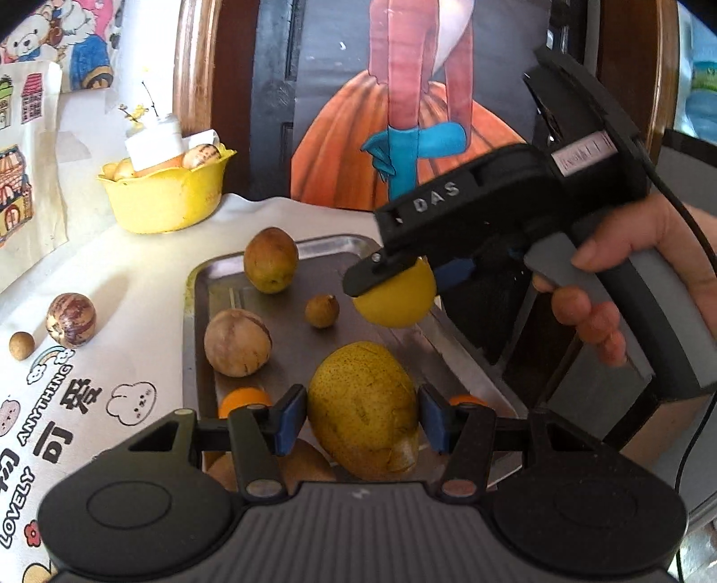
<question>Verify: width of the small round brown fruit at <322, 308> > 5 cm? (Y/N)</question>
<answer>N</answer>
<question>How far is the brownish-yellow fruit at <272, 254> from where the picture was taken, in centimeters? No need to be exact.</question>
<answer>~27 cm</answer>
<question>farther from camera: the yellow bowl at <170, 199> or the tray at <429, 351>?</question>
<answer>the yellow bowl</answer>
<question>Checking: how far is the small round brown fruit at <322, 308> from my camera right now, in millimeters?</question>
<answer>~256 mm</answer>
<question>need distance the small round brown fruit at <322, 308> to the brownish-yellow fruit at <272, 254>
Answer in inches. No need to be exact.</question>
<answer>~3 in</answer>
